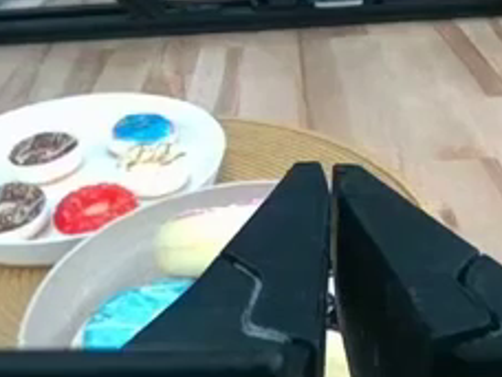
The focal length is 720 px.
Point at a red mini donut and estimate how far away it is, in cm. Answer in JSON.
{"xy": [95, 203], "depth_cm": 40.8}
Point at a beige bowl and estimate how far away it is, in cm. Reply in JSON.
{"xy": [111, 263], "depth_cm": 35.2}
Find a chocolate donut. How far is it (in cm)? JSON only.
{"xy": [7, 206], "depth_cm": 41.9}
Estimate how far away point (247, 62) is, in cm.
67.5
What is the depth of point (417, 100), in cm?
57.0
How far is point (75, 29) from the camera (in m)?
0.77
